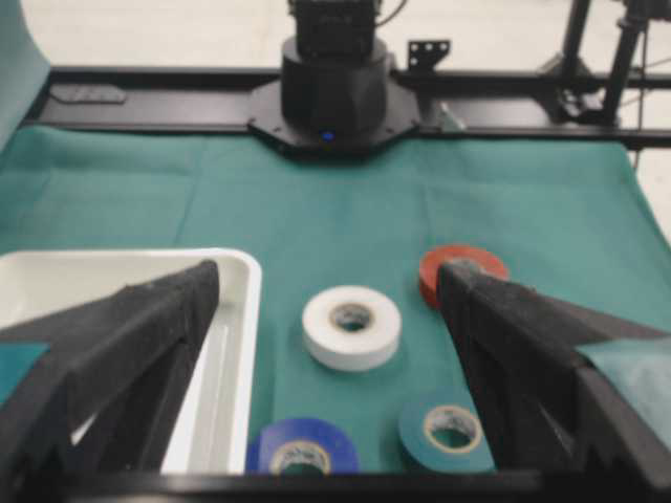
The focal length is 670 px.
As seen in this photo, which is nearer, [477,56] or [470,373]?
[470,373]

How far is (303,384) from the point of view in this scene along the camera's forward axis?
493 millimetres

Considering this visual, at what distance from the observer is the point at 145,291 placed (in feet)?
0.43

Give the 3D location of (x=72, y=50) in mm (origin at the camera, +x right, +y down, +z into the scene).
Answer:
(-979, -756, 2579)

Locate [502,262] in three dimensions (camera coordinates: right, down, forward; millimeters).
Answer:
(162, 15, 611)

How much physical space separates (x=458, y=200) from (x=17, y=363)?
63.0 cm

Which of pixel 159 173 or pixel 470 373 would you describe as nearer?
pixel 470 373

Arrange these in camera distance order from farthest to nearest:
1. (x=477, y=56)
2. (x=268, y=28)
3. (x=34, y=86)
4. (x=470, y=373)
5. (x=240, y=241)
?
(x=268, y=28)
(x=477, y=56)
(x=34, y=86)
(x=240, y=241)
(x=470, y=373)

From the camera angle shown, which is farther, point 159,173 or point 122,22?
point 122,22

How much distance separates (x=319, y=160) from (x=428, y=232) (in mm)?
172

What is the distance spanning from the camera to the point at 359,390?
0.49 meters

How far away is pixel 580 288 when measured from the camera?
22.97 inches

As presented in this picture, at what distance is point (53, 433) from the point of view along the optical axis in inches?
3.56

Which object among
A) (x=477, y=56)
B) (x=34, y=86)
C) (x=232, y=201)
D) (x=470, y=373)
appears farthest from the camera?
(x=477, y=56)

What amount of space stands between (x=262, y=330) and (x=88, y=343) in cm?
43.9

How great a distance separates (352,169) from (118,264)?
0.986 ft

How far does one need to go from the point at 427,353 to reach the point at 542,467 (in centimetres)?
40.1

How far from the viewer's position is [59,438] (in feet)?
0.30

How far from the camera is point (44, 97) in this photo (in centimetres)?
86.9

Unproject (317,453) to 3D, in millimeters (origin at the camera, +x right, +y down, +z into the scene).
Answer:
(-5, 133, 428)

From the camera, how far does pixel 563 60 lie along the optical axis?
0.90 meters

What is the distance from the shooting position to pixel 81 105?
0.85 metres

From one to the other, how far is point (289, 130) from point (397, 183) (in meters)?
0.14
